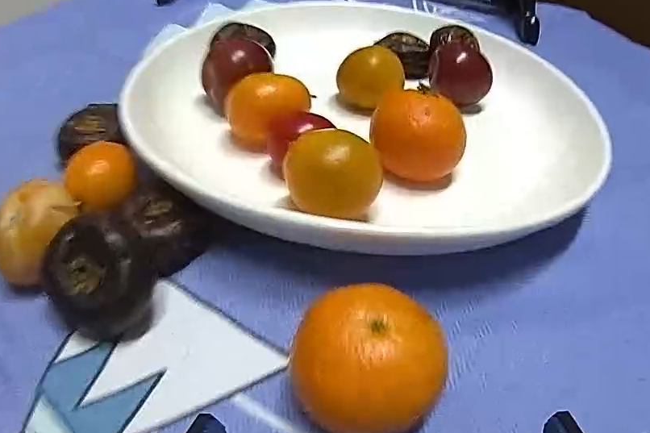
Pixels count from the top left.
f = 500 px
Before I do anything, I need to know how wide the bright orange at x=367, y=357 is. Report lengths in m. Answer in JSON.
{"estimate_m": 0.042}
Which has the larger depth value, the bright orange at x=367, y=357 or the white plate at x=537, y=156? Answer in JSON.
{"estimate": "white plate"}
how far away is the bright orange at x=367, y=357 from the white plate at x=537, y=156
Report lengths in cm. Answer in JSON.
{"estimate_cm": 17.5}
